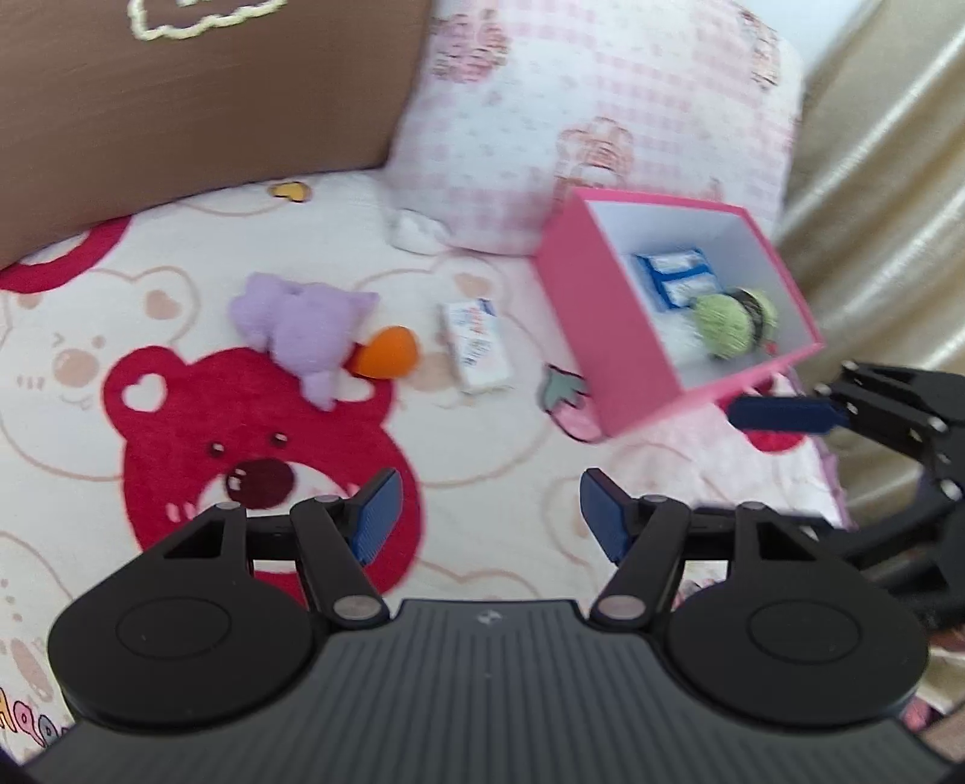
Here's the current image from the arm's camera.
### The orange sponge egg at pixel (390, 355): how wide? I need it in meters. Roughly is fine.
0.05 m

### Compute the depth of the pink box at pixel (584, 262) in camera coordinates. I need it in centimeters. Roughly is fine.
38 cm

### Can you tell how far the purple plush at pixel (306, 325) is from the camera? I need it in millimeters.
317 mm

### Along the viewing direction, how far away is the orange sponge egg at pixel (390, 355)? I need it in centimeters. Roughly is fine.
35 cm

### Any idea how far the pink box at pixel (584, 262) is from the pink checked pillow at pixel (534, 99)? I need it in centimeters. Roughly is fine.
17 cm

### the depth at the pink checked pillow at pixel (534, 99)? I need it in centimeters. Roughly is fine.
37 cm

